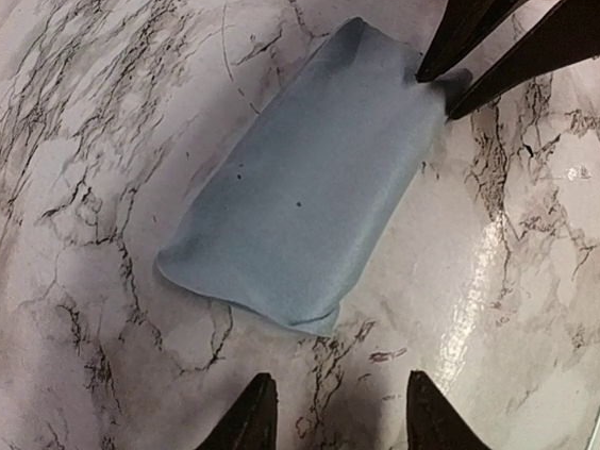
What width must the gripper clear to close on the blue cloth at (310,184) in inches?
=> I'd say 2.5 inches.
